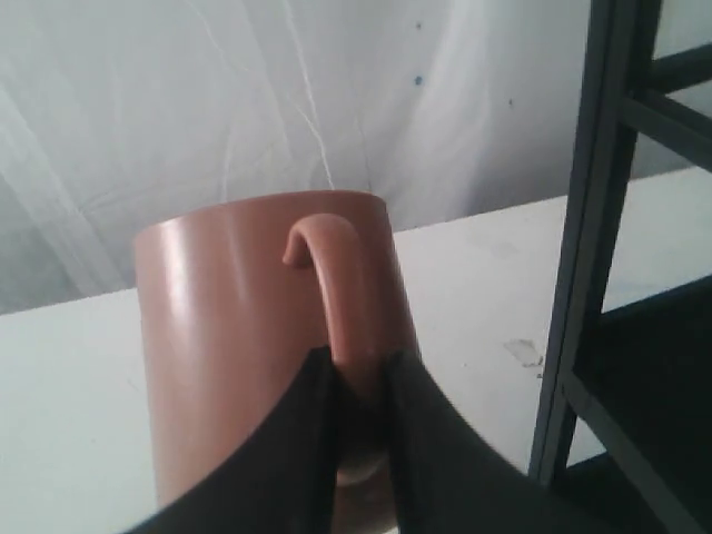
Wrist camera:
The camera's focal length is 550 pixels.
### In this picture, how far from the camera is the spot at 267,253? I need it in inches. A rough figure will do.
5 inches.

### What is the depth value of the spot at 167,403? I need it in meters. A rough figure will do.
0.12 meters.

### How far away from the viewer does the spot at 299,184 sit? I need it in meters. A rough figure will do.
0.73 meters.

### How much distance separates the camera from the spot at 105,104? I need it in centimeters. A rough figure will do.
63 centimeters.

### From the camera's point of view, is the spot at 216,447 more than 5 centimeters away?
Yes.

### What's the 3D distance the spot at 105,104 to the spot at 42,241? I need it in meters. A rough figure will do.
0.23 meters.

